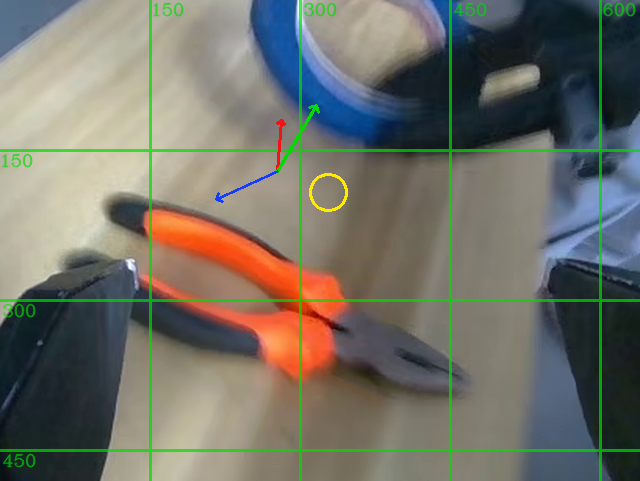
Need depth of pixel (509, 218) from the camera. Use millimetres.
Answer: Roughly 318 mm.
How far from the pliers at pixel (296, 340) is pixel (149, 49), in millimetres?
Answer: Roughly 200 mm.
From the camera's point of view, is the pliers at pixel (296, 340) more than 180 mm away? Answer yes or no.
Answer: Yes.
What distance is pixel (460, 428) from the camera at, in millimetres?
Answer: Roughly 238 mm.
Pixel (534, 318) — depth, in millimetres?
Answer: Roughly 279 mm.
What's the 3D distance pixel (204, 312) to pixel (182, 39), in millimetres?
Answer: Roughly 193 mm.
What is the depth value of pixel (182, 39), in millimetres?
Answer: Roughly 350 mm.
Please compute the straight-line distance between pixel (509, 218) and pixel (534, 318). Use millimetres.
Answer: Roughly 60 mm.
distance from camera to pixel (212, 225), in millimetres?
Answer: Roughly 253 mm.
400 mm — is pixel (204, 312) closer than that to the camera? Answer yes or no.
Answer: Yes.
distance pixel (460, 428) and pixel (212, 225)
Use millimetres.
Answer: Roughly 126 mm.
